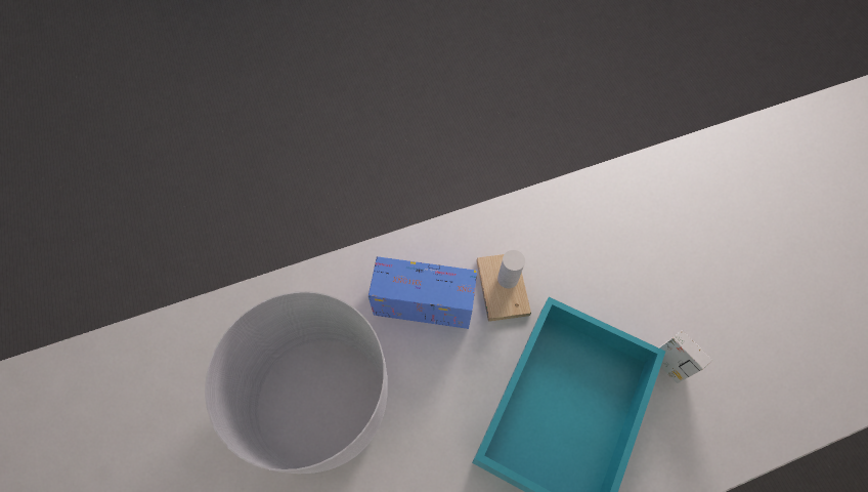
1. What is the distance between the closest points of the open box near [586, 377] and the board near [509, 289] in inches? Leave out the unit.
0.5
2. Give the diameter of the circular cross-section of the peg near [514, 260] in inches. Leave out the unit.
1.3
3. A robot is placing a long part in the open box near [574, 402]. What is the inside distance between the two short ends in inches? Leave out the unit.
8.8
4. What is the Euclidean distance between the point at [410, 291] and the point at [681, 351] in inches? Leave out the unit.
14.4
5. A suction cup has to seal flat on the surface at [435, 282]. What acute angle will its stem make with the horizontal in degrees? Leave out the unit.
90
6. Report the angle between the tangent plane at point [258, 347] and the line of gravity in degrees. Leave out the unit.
5
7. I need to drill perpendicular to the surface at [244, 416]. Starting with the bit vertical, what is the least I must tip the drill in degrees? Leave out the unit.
84
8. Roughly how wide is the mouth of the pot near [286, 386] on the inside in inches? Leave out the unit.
7.8
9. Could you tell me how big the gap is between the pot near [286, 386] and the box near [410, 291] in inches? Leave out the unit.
1.8
